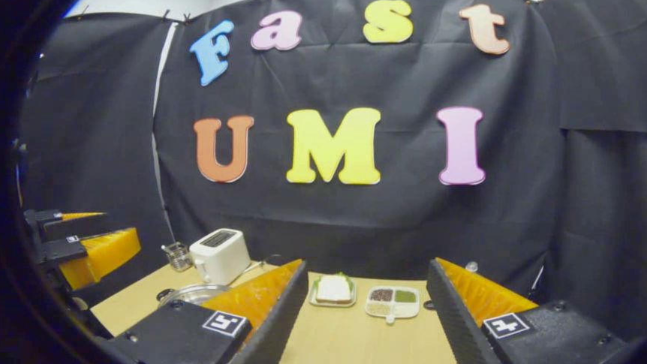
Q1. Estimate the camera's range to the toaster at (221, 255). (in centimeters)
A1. 73.7

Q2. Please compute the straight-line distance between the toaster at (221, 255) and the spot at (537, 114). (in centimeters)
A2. 130.5

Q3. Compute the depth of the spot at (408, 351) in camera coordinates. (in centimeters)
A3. 42.6

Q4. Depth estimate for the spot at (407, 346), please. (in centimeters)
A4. 44.6

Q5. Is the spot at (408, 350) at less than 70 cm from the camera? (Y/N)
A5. Y

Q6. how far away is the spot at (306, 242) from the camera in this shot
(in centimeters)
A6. 95.4

